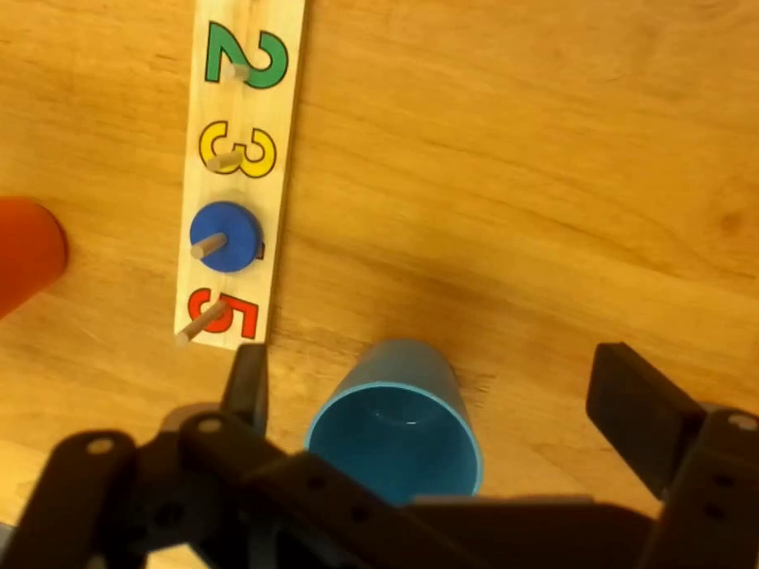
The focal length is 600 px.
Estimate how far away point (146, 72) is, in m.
0.32
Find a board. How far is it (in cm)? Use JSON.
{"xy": [245, 29], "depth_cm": 29.8}
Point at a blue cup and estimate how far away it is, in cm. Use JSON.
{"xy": [391, 433], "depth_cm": 33.7}
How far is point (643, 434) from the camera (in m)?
0.14
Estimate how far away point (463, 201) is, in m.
0.31
